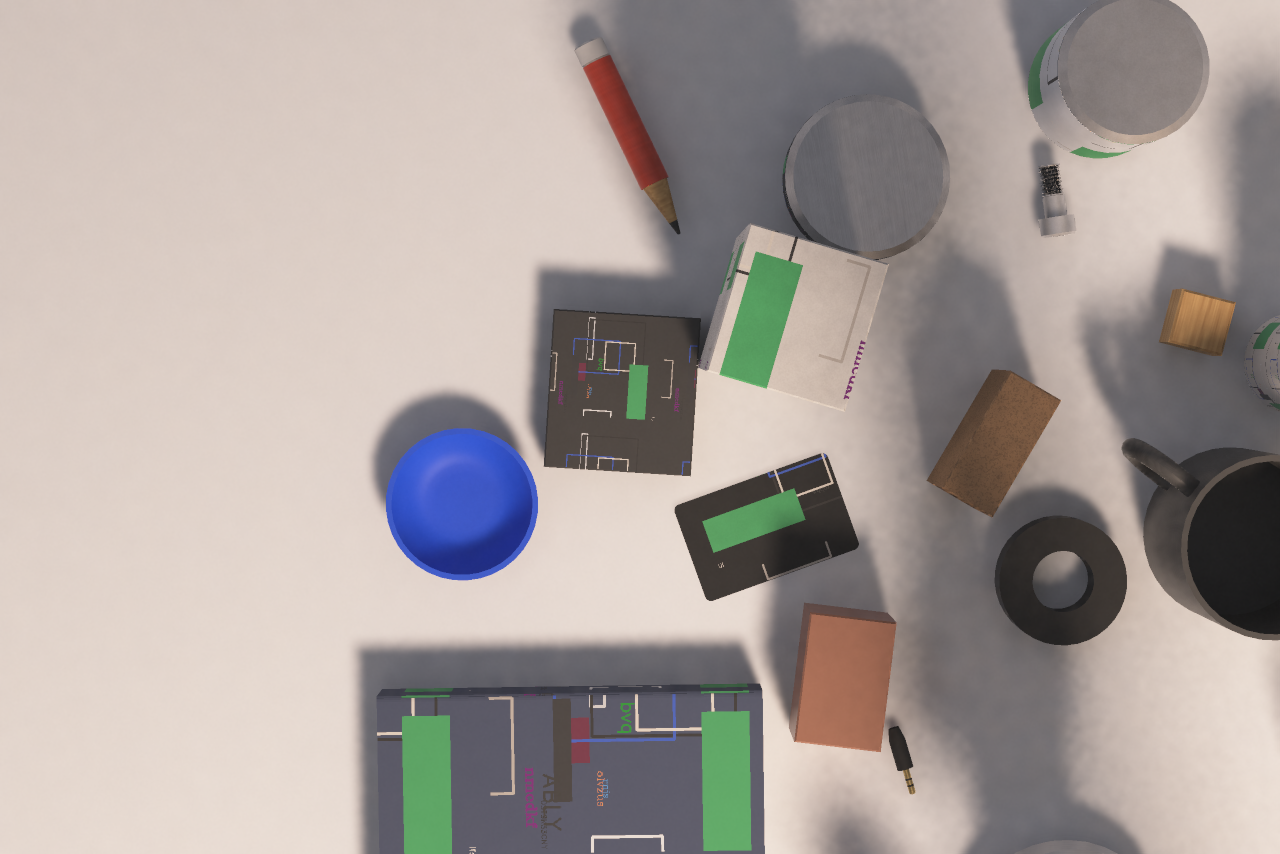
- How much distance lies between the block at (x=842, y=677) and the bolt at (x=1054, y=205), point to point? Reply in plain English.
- Roughly 27cm in a straight line.
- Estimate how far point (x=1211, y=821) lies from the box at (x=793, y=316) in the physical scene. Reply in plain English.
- About 40cm apart.
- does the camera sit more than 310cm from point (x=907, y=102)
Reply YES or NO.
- NO
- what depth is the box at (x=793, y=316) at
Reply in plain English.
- I'd say 125cm.
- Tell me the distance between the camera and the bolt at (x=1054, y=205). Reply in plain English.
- Roughly 141cm from the viewpoint.
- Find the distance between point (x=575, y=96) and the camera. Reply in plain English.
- 143cm or so.
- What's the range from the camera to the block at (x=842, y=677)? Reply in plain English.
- It's about 138cm away.
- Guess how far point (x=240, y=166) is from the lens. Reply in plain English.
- Around 143cm.
